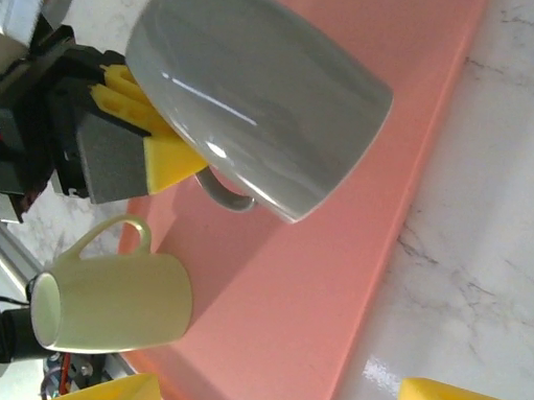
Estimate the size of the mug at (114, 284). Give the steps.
Physical size ≈ 11.9 cm
Endpoints: (32, 297), (186, 273)
Size in pixels = √((186 − 32)² + (297 − 273)²) = 156 px
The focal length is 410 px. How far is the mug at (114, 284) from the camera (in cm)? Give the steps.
Depth = focal length × physical size / size in pixels = 410 × 11.9 / 156 = 31.3 cm
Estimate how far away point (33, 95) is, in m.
0.181
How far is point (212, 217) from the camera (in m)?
0.341
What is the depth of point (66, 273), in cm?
29.8
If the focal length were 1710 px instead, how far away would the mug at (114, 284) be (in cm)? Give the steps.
Depth = focal length × physical size / size in pixels = 1710 × 11.9 / 156 = 130.4 cm
